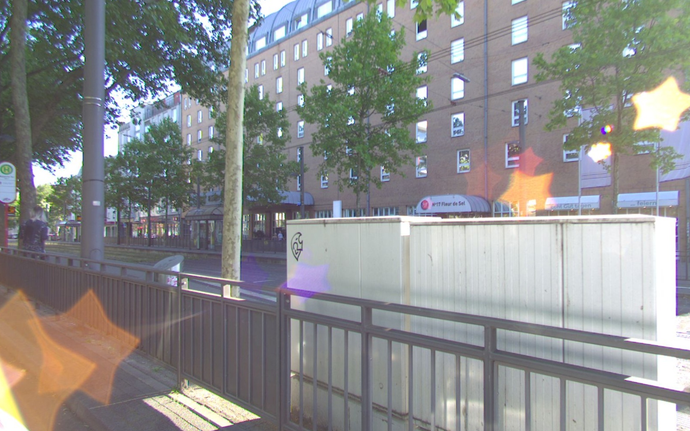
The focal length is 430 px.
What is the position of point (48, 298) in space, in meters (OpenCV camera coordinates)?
(-4.71, 1.28, 7.05)

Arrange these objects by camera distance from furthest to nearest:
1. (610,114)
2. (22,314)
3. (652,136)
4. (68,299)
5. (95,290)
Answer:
(610,114) > (652,136) > (22,314) > (68,299) > (95,290)

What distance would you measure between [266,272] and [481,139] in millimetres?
19789

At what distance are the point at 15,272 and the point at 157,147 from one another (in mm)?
32816

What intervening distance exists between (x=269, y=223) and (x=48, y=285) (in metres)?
42.9

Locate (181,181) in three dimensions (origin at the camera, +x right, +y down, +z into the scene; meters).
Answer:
(-14.75, -2.95, 39.81)

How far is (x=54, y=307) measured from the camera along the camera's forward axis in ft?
22.0

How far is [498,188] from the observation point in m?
29.9

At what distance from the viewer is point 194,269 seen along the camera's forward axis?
19.9 meters

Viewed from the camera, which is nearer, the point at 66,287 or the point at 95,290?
the point at 95,290

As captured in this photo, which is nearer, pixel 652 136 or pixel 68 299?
pixel 68 299

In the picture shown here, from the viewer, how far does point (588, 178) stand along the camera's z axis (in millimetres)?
21606

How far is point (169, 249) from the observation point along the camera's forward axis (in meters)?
37.9

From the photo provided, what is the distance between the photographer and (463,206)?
94.2 ft

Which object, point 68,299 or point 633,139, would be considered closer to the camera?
point 68,299

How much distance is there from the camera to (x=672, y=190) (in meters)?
22.7

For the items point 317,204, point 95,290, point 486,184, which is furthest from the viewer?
point 317,204

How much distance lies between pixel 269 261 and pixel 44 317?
50.5 ft

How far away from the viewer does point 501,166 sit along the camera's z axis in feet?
98.0

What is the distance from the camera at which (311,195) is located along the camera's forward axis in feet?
146

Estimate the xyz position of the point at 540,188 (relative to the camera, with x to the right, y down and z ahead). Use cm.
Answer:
(1279, -175, 2785)

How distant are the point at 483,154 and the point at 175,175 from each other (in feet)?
85.1

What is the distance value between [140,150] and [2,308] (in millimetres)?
34908
